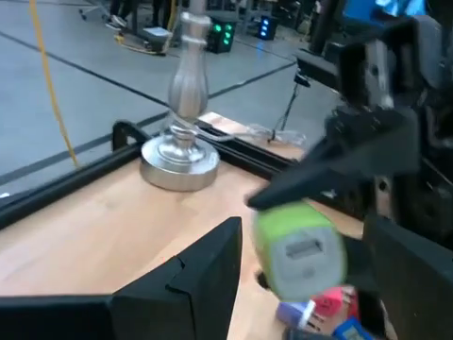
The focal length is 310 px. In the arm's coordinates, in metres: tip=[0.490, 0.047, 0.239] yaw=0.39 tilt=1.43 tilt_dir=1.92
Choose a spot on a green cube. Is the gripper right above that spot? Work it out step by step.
Green cube: at (298, 247)
Where the gripper would land: (301, 226)
Gap right in the picture ≈ -0.001 m
Gap up in the picture ≈ -0.007 m
Picture right, in the arm's axes = (cos(yaw), sin(yaw)) = (cos(0.39), sin(0.39)) = (0.925, 0.380)
Picture up, in the arm's axes = (-sin(yaw), cos(yaw)) = (-0.380, 0.925)
Move = gap right × picture right + gap up × picture up = -0.001 × (0.925, 0.380) + (-0.007) × (-0.380, 0.925) = (0.002, -0.007) m
Target = tip + move = (0.490, 0.047) + (0.002, -0.007) = (0.492, 0.040) m
Distance to move = √(0.002² + (-0.007)²) = 0.007 m
Lined up (within 0.02 m)? 0.007 < 0.02, so yes
